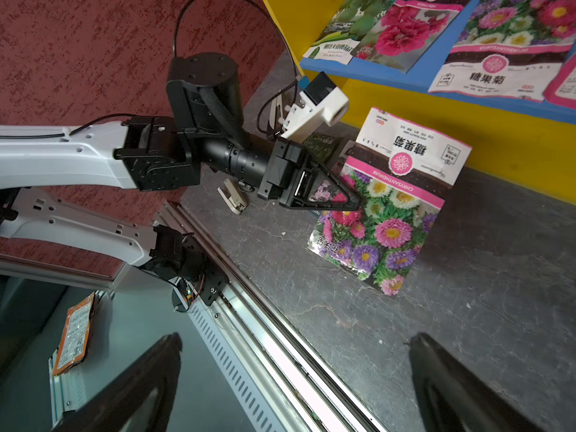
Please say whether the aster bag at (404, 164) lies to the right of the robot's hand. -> Yes.
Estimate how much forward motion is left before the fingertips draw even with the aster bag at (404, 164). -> 20.1 centimeters.
